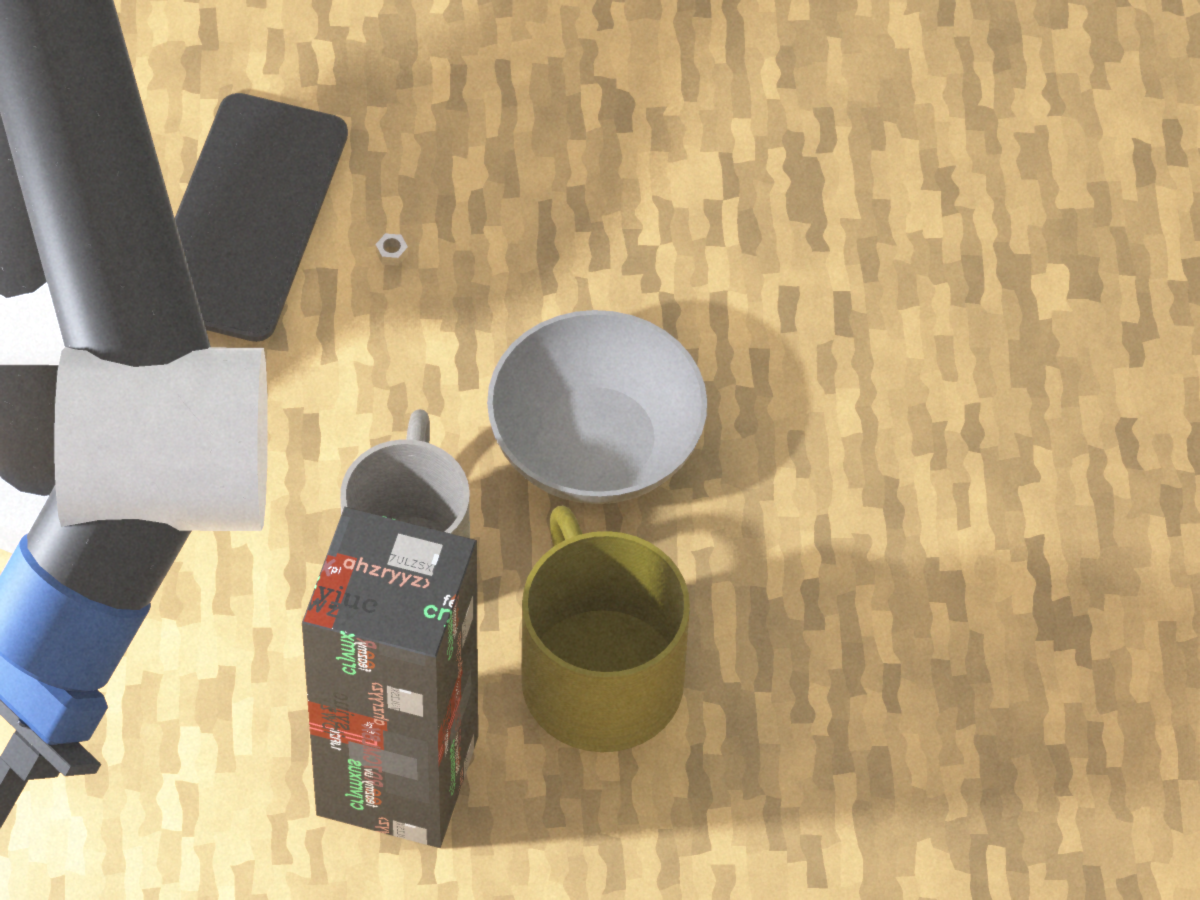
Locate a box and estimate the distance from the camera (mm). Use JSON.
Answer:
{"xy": [392, 675], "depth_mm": 2235}

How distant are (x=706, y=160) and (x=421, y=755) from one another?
0.484 metres

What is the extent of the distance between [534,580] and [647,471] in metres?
0.147

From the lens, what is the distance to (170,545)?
194.6 cm

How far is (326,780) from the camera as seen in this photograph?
2355 mm

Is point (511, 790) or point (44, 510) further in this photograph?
point (511, 790)

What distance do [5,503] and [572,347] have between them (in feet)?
1.082

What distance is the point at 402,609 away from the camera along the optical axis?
222.0 cm

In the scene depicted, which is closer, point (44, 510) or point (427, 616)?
point (44, 510)

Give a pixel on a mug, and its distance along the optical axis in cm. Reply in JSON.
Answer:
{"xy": [603, 638], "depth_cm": 245.0}

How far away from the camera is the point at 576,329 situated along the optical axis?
2.523 meters

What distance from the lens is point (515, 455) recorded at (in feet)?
8.169

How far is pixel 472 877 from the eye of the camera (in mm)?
2377

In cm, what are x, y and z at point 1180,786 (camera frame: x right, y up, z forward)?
(31.2, -18.1, 241.4)

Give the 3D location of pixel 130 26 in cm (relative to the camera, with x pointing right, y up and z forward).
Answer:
(-27.8, 25.1, 266.6)

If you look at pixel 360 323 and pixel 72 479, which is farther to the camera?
pixel 360 323

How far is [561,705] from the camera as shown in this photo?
93.92 inches

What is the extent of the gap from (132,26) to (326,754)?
0.547 m

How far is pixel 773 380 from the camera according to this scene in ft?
8.346
